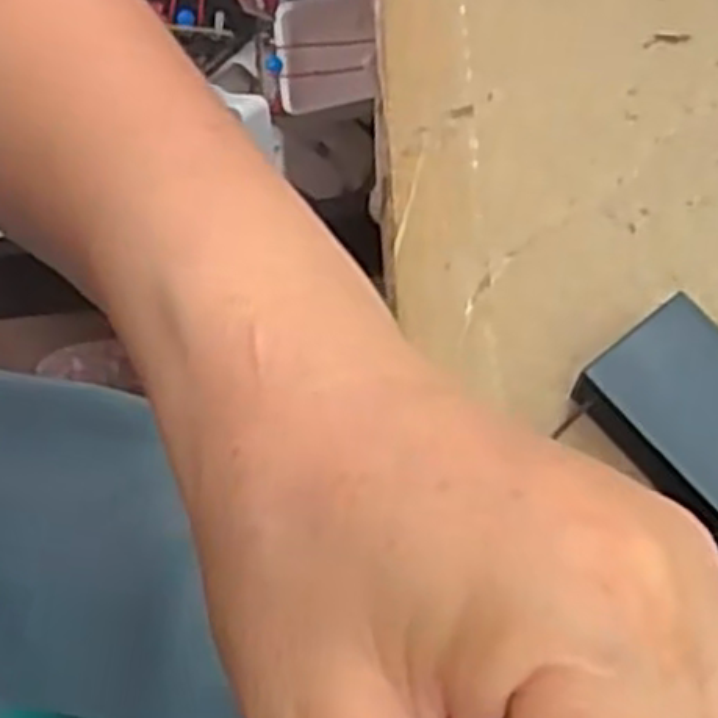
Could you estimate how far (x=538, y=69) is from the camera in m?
0.258

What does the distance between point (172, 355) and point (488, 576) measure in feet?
0.223

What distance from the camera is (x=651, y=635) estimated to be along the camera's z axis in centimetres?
12.6

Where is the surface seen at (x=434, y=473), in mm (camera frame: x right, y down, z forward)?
(10, 15, 139)

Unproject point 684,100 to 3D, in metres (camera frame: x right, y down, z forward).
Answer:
(0.079, -0.062, 0.252)

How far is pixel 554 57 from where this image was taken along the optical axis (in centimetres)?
25.9

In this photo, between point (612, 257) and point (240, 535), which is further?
point (612, 257)

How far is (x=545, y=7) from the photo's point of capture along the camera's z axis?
0.866 ft

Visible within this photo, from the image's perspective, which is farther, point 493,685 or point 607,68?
point 607,68

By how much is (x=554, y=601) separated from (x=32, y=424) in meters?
0.325

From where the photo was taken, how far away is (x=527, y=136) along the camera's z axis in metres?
0.252

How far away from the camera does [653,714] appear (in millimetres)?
124

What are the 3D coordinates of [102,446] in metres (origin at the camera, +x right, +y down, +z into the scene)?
(-0.103, 0.035, 0.421)

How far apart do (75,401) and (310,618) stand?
30.5 cm

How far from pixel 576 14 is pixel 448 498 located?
170 mm

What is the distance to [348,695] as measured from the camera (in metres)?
0.136

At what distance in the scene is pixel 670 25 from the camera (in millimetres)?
260

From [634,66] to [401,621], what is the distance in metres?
0.173

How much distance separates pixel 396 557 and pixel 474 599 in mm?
12

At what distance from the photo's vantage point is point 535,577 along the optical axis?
0.127 metres
